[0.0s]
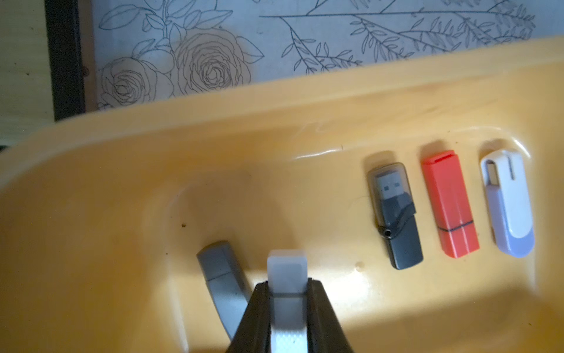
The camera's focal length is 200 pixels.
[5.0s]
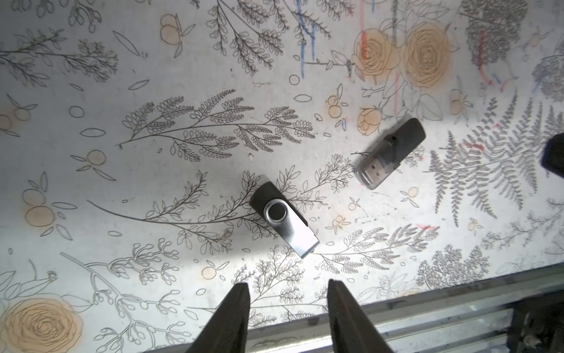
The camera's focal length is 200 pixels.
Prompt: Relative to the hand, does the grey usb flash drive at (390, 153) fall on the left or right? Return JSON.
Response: {"answer": "right"}

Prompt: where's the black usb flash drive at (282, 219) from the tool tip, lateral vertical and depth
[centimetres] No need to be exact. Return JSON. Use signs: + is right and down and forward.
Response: {"right_cm": 0, "down_cm": -1, "forward_cm": 4}

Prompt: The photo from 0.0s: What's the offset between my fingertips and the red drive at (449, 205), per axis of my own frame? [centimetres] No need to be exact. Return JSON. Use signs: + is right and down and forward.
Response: {"right_cm": 9, "down_cm": -3, "forward_cm": 2}

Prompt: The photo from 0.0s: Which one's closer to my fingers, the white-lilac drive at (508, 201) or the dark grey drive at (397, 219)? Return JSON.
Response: {"answer": "dark grey drive"}

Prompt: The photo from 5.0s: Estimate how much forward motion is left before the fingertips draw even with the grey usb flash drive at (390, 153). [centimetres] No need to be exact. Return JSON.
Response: {"answer_cm": 6}

